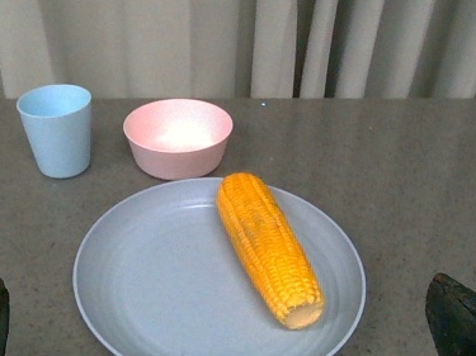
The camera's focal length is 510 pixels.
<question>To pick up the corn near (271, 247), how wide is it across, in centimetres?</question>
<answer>4.8</answer>
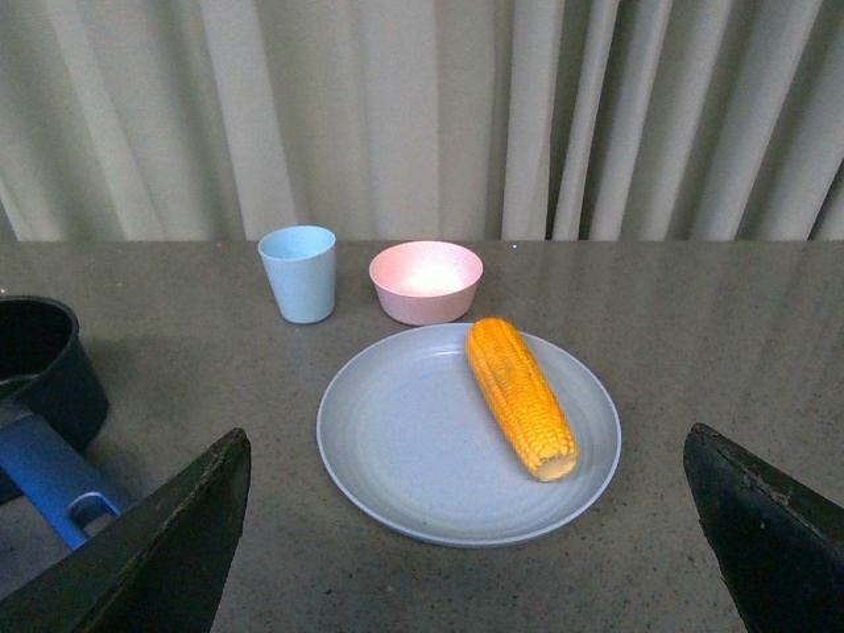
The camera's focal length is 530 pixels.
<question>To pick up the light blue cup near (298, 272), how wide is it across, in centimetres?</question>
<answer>6.7</answer>
